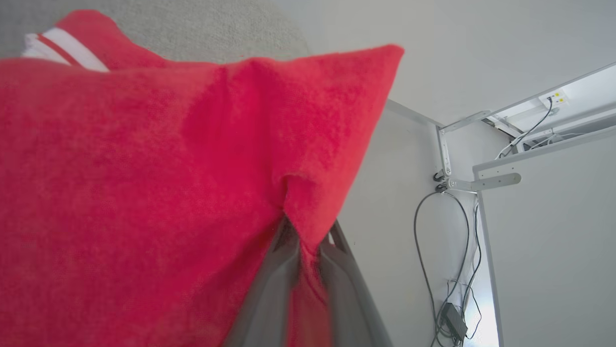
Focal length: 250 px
Euclidean distance point 272,43 to point 146,15 (centimeters) = 12.9
viewer distance to point 231,47 (centimeters) = 23.6
point 115,8 distance to camera (centimeters) = 17.6
viewer distance to point 268,22 (centimeters) = 28.5
point 281,26 distance from lens (centimeters) = 29.6
direct distance point 281,26–point 115,8 (centimeters) = 17.4
